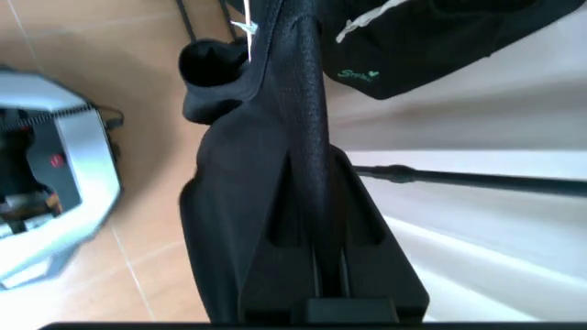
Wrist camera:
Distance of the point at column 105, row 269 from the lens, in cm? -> 101.9 centimeters
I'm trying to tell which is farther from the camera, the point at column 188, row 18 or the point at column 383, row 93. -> The point at column 188, row 18
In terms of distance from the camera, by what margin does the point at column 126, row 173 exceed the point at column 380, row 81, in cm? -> 34.4 centimeters
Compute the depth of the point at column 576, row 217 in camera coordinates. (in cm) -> 46.0 centimeters
